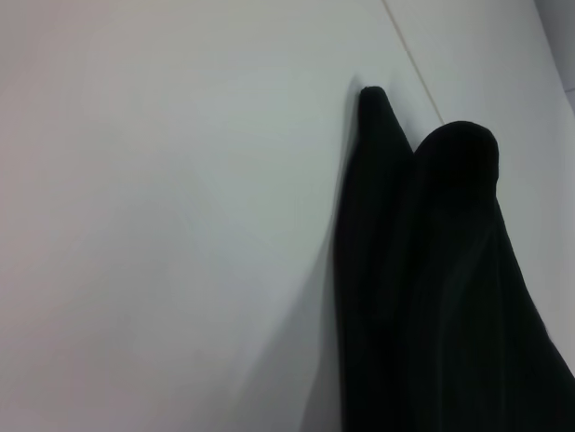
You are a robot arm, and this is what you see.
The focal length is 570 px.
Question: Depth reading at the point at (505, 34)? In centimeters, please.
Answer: 61.1 cm

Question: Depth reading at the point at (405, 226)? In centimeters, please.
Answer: 26.3 cm

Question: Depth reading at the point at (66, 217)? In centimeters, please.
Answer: 13.6 cm

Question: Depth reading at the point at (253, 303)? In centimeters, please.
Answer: 18.7 cm

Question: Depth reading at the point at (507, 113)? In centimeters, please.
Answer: 54.7 cm

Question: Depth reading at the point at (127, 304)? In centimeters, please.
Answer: 14.5 cm

